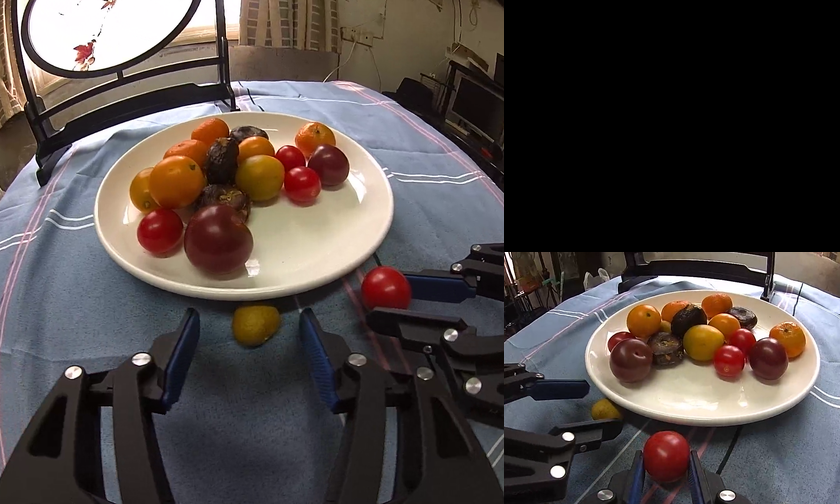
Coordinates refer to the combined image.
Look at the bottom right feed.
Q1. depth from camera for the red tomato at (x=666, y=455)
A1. Approximately 11.1 centimetres.

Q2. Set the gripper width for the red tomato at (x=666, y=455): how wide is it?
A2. Somewhere near 2.7 centimetres.

